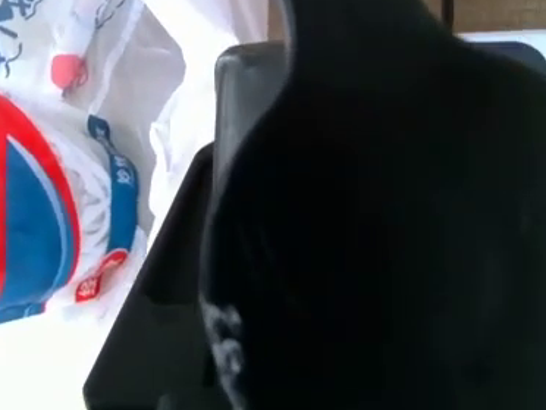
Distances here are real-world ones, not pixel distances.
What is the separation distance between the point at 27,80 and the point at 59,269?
0.400ft

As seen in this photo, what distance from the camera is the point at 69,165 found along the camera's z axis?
0.265 metres

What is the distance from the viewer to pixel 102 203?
0.898 feet

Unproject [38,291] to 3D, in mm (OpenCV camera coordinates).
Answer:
(-124, 46, 253)

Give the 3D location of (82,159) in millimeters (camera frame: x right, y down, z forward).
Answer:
(-108, -26, 268)

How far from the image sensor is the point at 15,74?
0.284 meters

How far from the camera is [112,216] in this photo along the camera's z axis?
0.277m

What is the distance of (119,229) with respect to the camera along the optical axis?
27.7cm

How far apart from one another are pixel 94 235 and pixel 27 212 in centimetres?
3.9

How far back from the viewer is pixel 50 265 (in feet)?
0.821

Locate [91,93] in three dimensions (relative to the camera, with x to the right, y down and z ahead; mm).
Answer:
(-116, -72, 301)

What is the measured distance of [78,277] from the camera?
269 mm

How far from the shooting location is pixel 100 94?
30.2 cm

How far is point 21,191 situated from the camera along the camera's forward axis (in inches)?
9.43
